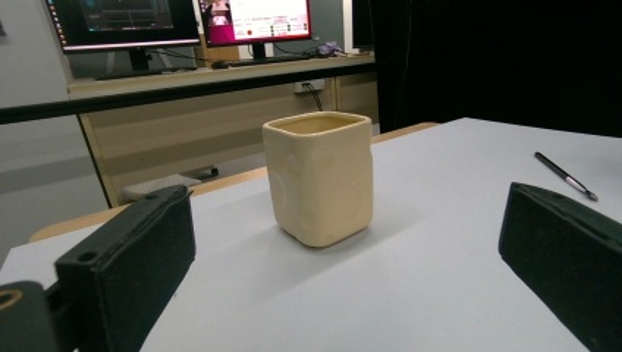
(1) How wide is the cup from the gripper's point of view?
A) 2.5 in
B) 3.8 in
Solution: B
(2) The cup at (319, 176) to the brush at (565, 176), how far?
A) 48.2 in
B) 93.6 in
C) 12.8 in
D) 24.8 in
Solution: C
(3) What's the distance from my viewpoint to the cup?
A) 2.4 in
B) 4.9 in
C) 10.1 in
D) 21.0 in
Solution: C
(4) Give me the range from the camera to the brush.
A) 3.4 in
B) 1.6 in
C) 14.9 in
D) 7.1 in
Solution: C
